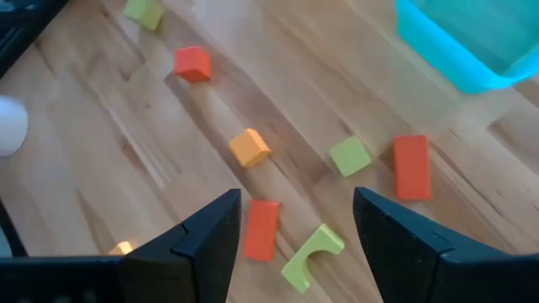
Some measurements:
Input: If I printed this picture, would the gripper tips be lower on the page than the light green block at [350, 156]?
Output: Yes.
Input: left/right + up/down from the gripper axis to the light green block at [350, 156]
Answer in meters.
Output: It's 0.060 m to the right and 0.039 m down.
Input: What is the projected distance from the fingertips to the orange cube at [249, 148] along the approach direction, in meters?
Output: Something like 0.174 m.
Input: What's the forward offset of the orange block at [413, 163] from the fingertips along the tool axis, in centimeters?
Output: 14.3 cm in the pointing direction.
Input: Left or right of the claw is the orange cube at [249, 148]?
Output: Going by the photo, left.
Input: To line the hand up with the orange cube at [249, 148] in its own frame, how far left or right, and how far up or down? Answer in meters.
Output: The in-plane displacement from the gripper axis to the orange cube at [249, 148] amounts to 0.038 m to the left and 0.041 m down.
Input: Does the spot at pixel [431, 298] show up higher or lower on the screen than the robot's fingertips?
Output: In the picture, the spot at pixel [431, 298] appears lower than the robot's fingertips.
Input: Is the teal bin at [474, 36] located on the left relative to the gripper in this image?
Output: No.
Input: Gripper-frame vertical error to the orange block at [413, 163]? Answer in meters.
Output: The TCP, moving up or down in the end effector's frame to center on the orange block at [413, 163], needs to go 0.045 m down.
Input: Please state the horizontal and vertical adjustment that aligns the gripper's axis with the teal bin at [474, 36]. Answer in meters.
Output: To center the teal bin at [474, 36] on the tool axis, the gripper moves 0.186 m to the right and 0.070 m up.
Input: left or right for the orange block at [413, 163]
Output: Going by the photo, right.
